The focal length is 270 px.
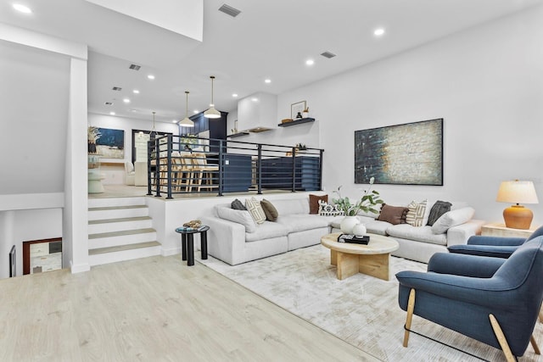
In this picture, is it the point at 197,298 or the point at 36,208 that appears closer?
the point at 197,298

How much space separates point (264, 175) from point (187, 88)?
3.06 meters

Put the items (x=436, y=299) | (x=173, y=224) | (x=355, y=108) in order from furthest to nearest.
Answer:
(x=355, y=108) > (x=173, y=224) > (x=436, y=299)

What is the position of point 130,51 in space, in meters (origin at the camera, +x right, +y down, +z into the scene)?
(-1.81, -1.66, 3.47)

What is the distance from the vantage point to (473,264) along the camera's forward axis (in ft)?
6.99

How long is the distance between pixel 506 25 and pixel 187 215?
544 centimetres

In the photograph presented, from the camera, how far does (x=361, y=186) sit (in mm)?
5609

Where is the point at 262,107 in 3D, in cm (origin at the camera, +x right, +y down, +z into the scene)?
(-25, -203, 746)

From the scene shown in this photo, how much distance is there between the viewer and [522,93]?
3660 mm

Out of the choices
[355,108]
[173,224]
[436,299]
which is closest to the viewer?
[436,299]

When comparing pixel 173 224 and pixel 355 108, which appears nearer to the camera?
pixel 173 224

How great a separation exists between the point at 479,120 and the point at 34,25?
587 cm

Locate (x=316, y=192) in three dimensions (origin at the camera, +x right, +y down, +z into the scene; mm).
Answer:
(1051, 255, 6277)

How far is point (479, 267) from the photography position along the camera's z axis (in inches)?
82.1

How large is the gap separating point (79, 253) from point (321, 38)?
4.78 m

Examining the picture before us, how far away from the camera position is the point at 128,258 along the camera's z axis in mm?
3949

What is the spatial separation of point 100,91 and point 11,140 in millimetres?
3940

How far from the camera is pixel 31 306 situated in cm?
259

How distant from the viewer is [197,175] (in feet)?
19.2

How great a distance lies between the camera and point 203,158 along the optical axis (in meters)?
5.07

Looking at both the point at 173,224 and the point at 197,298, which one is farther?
the point at 173,224

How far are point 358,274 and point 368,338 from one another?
1.38 m

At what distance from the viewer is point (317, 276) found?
3270 mm
